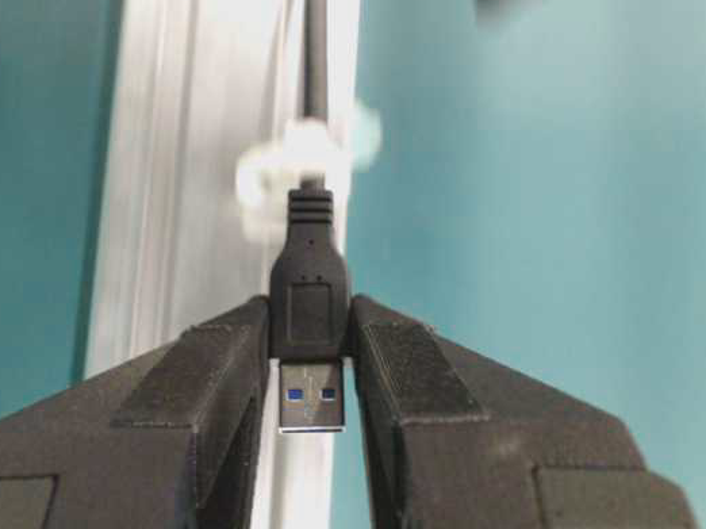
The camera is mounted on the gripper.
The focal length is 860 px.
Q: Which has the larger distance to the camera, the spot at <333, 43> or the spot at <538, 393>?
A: spot at <333, 43>
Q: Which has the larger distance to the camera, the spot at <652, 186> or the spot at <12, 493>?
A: spot at <652, 186>
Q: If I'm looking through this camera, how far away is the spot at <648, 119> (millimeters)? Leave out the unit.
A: 251
